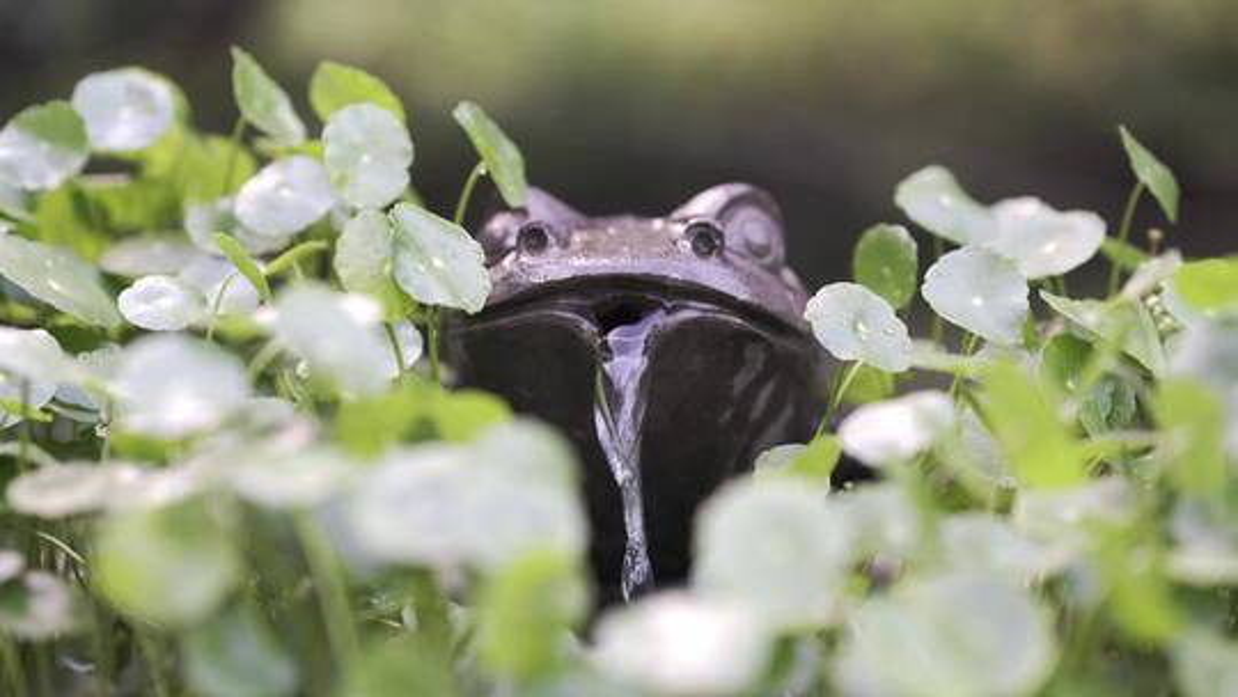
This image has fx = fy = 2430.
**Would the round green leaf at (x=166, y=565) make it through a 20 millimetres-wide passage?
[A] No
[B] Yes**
A

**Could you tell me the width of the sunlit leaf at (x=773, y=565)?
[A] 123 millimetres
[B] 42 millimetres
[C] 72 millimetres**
B

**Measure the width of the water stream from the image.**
17 millimetres.

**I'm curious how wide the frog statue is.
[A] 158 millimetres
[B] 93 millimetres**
A

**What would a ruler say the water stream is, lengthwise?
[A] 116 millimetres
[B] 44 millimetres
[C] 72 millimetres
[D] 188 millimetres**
A

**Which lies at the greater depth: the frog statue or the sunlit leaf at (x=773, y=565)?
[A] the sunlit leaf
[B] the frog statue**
B

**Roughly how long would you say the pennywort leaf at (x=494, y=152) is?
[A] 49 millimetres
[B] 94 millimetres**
A

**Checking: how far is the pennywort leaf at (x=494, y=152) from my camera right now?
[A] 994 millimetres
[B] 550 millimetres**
A

